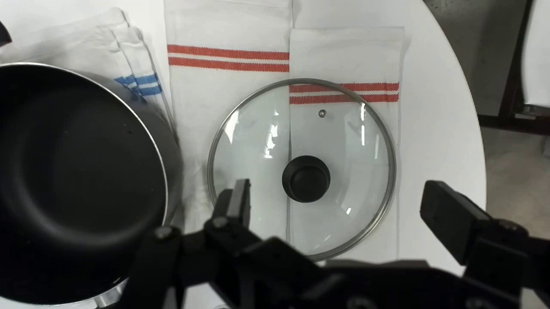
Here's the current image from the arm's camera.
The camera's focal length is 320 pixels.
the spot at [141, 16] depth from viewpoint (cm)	37.9
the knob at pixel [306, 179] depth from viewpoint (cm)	37.8
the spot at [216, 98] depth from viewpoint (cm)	39.9
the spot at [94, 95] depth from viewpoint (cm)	39.2
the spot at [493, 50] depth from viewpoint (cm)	118.8
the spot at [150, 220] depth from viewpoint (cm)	41.4
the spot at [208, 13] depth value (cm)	37.9
